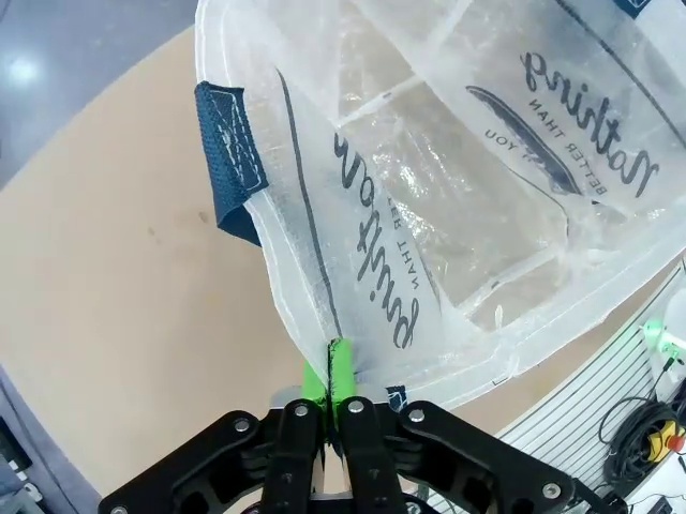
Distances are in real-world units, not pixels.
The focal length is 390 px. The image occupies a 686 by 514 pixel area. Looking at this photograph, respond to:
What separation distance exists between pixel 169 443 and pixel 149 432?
29 millimetres

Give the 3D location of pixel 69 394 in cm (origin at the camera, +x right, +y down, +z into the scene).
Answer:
(-35.3, 14.9, 37.9)

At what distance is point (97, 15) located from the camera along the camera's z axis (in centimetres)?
103.3

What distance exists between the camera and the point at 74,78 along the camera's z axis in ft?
3.479

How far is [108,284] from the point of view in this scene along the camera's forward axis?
0.371 m

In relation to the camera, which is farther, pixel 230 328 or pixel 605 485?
pixel 605 485

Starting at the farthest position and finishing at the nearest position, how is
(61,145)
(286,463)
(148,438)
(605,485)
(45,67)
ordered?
(45,67), (605,485), (148,438), (61,145), (286,463)

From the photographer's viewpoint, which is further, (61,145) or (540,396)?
(540,396)

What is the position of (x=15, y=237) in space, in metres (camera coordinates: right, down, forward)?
(-0.412, -0.048, 0.346)

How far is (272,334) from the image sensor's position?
398mm

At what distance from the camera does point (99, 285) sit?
0.369m

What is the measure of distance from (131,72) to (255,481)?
430mm

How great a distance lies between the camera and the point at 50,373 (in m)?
0.373

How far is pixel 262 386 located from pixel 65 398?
0.267 meters

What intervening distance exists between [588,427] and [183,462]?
0.833m

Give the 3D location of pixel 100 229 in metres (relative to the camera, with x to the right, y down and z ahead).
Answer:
(-0.274, -0.051, 0.362)

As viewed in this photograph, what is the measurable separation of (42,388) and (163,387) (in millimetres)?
189

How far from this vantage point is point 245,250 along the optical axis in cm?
38.3

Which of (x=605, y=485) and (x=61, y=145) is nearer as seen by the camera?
(x=61, y=145)

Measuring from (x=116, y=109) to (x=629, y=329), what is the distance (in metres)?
0.911

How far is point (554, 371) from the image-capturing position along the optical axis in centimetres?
44.5

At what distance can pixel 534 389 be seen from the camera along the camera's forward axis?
444 millimetres

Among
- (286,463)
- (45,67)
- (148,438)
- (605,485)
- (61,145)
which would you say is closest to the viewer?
(286,463)
